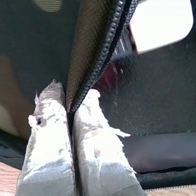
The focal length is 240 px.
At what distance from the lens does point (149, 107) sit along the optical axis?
34.6 centimetres

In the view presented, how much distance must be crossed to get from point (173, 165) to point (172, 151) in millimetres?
21

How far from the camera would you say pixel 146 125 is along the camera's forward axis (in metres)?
0.365

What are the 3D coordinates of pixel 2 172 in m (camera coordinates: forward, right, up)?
(0.523, -0.219, -0.172)

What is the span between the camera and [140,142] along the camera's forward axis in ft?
1.227

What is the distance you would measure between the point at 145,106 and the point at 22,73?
182 mm

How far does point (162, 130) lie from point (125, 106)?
0.064m

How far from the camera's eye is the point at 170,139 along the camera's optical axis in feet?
1.203

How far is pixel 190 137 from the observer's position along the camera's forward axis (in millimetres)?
362

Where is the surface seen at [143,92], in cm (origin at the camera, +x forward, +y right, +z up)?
(33.4, 5.7, 0.6)

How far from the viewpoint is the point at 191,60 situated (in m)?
0.305

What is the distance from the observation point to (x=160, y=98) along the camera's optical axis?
33.7 cm

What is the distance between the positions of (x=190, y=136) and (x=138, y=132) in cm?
6.8

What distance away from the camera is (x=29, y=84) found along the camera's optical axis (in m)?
0.365

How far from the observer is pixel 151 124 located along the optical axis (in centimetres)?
36.1

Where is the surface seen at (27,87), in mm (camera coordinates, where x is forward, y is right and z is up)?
(370, -113, 18)

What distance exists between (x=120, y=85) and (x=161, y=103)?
61 millimetres
